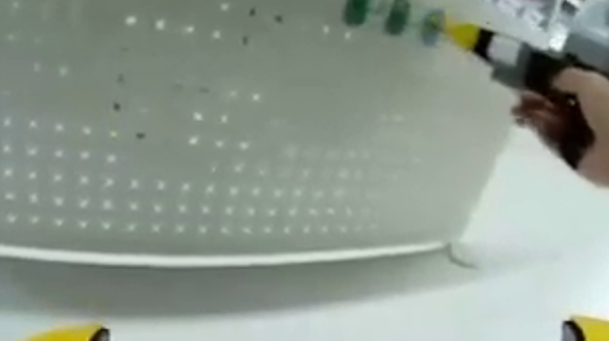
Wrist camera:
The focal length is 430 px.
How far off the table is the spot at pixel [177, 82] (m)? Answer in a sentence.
Relative to the table, the height of the spot at pixel [177, 82] is 0.209 meters.
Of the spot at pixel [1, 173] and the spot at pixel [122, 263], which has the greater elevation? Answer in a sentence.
Of the spot at pixel [1, 173] and the spot at pixel [122, 263], the spot at pixel [1, 173] is higher.
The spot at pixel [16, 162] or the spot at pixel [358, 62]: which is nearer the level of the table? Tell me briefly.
The one that's lower is the spot at pixel [16, 162].
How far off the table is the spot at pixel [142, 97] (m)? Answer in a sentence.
Measured up from the table, the spot at pixel [142, 97] is at 0.192 meters.
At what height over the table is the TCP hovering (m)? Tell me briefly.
The tool tip's height over the table is 0.236 meters.
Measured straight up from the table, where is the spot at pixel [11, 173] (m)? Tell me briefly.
The spot at pixel [11, 173] is 0.104 meters above the table.
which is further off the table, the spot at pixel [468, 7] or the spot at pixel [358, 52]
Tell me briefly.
The one that's higher is the spot at pixel [468, 7].
